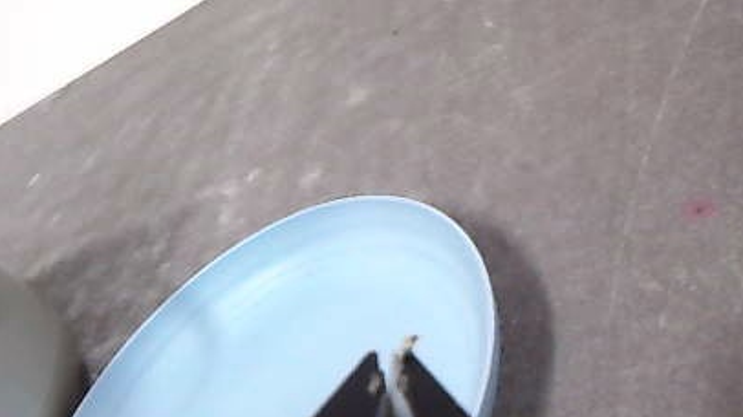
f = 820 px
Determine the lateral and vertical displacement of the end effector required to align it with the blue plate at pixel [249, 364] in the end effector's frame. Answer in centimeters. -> You'd move 5.8 centimeters left and 11.1 centimeters down.
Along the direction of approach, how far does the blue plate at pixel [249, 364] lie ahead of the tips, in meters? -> 0.184 meters or so.
